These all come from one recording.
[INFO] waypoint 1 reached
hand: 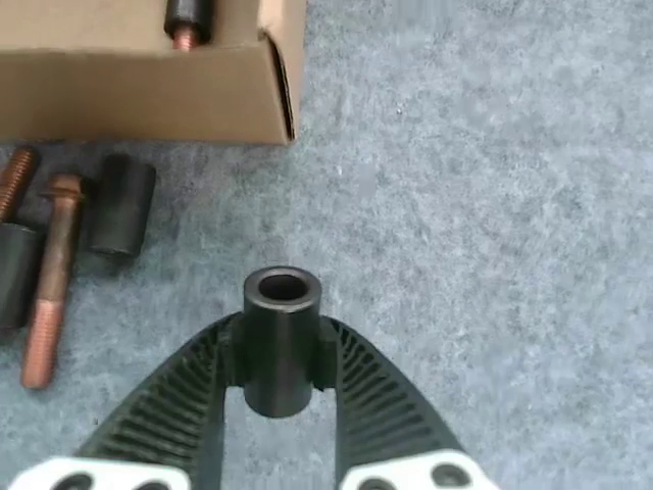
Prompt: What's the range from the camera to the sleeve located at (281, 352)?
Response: ~4.4 in

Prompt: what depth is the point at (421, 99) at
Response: ~7.3 in

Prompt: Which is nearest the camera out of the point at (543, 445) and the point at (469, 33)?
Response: The point at (543, 445)

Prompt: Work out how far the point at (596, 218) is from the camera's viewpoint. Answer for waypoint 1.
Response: ~6.8 in

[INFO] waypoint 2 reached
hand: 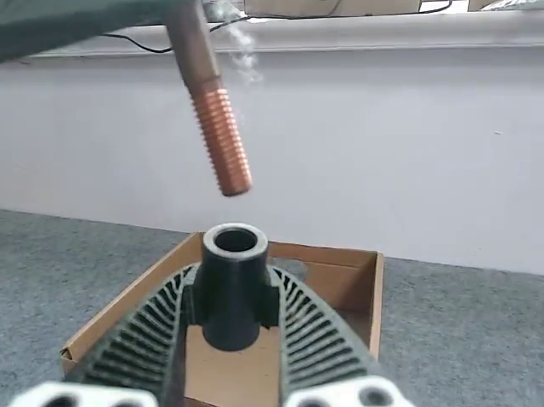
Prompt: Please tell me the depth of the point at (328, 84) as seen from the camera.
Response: ~16.8 in

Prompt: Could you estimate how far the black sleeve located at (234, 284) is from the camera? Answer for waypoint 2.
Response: ~4.3 in

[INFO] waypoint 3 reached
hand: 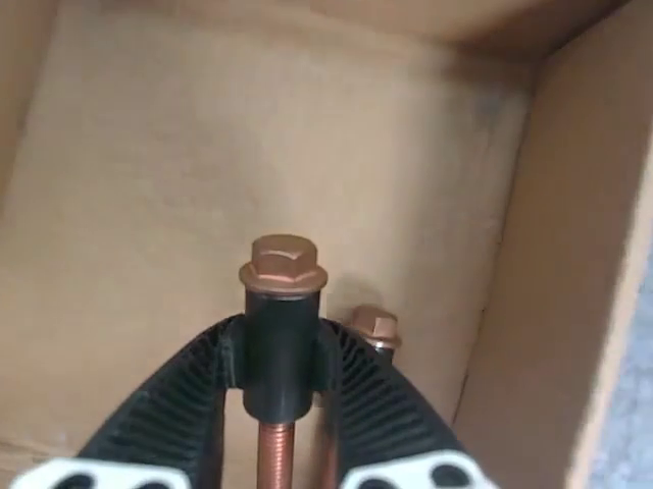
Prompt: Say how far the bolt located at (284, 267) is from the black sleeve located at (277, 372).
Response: ~1.1 in

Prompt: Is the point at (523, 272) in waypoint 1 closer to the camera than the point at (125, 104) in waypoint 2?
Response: Yes

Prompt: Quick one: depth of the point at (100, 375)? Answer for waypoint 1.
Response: ~6.5 in

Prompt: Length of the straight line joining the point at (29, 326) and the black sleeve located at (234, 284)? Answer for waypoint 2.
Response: ~13.9 in

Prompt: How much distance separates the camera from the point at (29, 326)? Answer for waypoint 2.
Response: ~14.5 in

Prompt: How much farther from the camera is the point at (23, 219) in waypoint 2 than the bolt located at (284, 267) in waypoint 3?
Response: 20.1 in

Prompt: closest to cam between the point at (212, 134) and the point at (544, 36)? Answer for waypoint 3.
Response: The point at (544, 36)

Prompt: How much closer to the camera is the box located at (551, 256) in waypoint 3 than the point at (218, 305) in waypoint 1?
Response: 1.5 in

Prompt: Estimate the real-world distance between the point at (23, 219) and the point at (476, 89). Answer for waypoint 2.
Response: ~25.9 in

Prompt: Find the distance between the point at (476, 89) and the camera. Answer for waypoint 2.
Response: ~15.4 in

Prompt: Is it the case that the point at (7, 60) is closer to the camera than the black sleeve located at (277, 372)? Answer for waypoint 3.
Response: No

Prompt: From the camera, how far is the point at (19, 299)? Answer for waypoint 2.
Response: ~16.2 in

